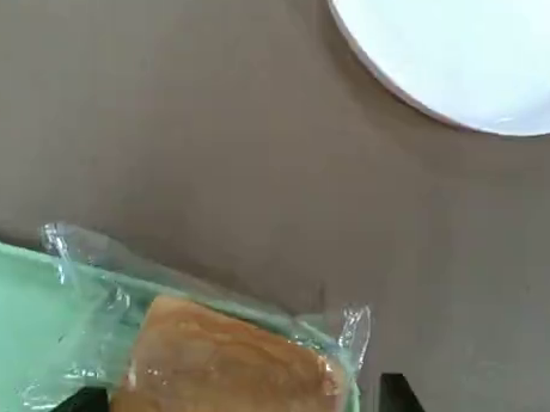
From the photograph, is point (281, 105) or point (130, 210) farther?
point (281, 105)

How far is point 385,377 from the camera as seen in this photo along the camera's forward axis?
0.133m

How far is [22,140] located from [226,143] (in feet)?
0.266

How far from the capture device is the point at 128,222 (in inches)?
7.33

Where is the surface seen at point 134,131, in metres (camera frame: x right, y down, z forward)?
(-0.058, -0.030, 0.192)

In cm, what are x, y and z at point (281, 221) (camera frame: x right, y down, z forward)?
(0.3, 0.7, 19.9)

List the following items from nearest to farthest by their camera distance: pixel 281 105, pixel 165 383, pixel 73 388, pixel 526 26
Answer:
pixel 165 383, pixel 73 388, pixel 281 105, pixel 526 26

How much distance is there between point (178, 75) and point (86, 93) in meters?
0.038

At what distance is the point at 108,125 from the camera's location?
190 millimetres

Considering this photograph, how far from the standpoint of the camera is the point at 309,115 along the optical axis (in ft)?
0.685

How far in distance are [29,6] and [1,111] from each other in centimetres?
4.6

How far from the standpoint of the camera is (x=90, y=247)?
0.595 ft

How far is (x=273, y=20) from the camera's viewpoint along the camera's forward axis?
0.212 m

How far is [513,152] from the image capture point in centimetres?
22.8

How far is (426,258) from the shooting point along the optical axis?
0.690ft

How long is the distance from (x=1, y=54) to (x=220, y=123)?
0.091 metres

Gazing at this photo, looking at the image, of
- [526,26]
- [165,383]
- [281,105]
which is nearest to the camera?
[165,383]

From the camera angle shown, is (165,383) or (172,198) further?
(172,198)

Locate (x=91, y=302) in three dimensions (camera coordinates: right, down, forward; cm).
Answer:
(-7.1, 3.7, 17.6)

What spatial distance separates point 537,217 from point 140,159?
188 mm

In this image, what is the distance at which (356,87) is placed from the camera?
21.6cm

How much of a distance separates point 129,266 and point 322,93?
0.112 m

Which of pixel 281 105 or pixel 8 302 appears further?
pixel 281 105
